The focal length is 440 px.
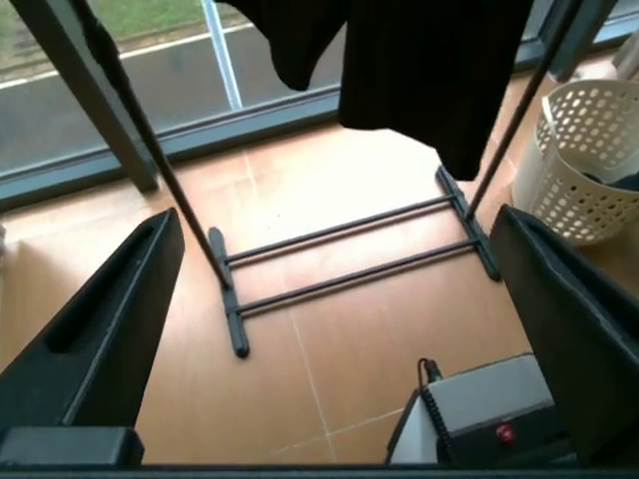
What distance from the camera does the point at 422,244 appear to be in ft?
3.954

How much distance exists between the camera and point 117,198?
50.17 inches

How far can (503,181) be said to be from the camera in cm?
128.5

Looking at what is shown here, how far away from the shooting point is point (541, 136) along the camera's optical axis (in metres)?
1.062

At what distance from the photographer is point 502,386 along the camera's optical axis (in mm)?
873

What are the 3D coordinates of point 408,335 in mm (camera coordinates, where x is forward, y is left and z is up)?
(1101, -223, -243)

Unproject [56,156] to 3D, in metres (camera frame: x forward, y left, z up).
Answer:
(1.222, 0.756, 0.240)

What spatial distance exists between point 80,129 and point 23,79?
20.2 centimetres

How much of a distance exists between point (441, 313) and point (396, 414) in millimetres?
277

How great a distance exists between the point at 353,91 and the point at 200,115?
78.6 centimetres

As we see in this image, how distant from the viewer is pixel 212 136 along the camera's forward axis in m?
1.280

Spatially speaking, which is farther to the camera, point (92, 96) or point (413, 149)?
point (413, 149)

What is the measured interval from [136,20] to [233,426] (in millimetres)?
978

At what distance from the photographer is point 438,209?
1247mm

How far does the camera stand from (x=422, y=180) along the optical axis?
1286 millimetres

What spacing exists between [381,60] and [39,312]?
1100mm

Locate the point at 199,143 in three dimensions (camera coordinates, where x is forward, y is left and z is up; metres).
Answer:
(1.268, 0.354, 0.284)

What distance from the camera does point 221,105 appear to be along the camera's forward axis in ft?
4.271

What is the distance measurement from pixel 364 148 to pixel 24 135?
0.942 meters

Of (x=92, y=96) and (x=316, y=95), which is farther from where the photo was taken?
(x=316, y=95)
